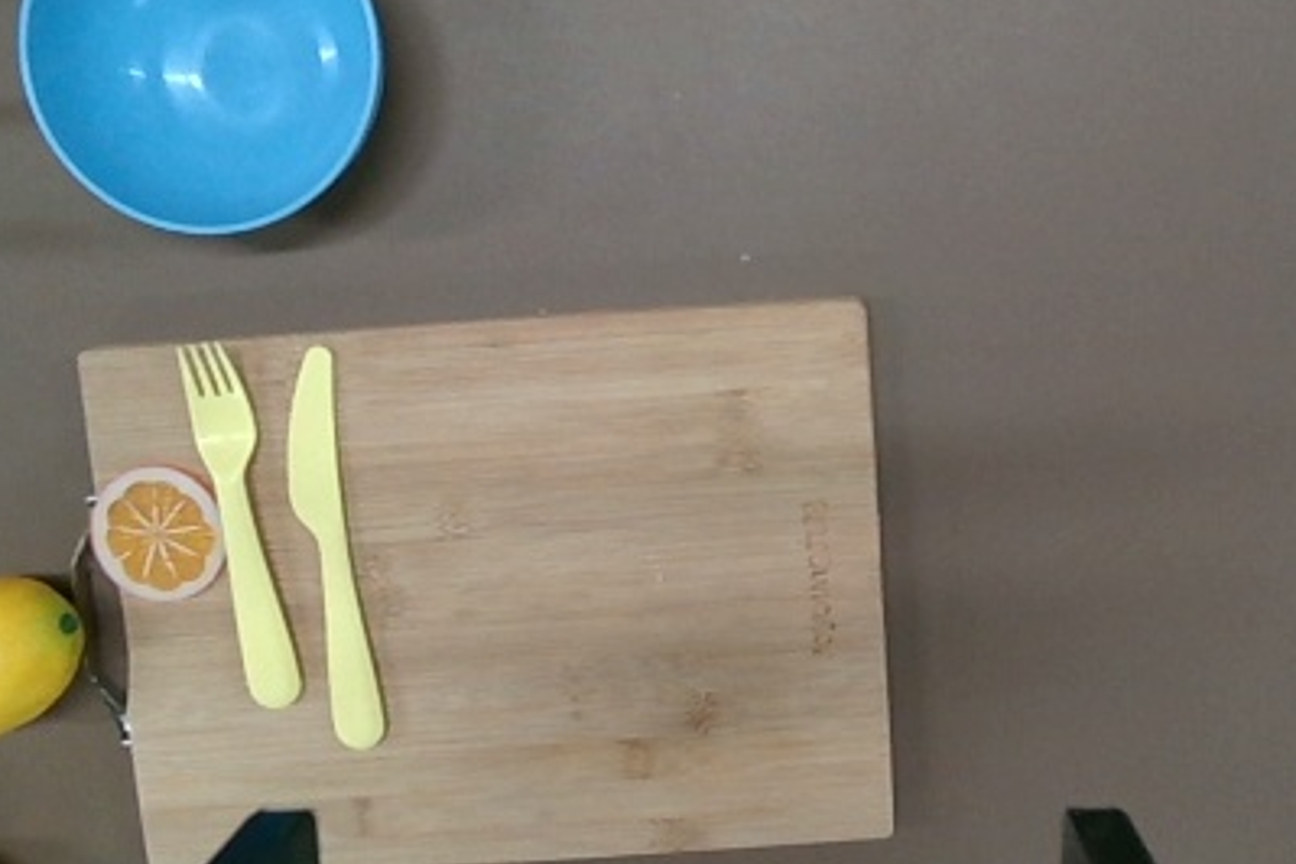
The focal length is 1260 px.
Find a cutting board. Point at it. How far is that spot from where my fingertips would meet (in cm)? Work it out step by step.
Where the fingertips would meet: pixel (694, 837), depth ≈ 16.4 cm
Cutting board: pixel (576, 579), depth ≈ 53.6 cm
Ahead = object depth - fingertip depth = 53.6 - 16.4 = 37.2 cm
Right of the fingertips ≈ -7.3 cm
Down from the fingertips ≈ 3.1 cm
Distance = √(ahead² + right² + down²) = √(37.2² + (-7.3)² + 3.1²) = 38.0 cm
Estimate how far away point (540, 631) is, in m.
0.538
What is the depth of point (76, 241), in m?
0.531
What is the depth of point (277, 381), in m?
0.524
